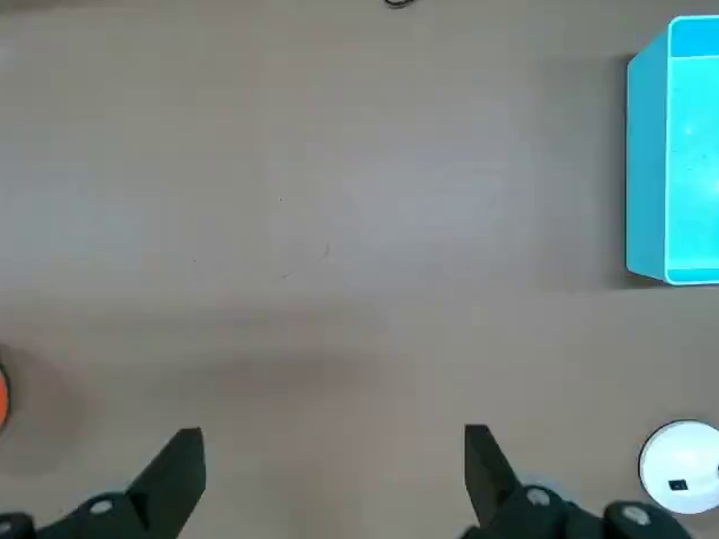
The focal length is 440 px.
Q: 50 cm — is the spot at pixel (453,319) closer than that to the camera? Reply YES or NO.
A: NO
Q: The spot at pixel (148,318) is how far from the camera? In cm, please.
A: 65.1
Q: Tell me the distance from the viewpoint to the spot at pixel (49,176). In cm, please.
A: 63.9
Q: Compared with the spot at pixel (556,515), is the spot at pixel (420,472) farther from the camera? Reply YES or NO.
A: YES
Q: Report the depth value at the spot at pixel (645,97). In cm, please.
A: 57.8
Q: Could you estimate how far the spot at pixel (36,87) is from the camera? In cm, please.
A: 63.1
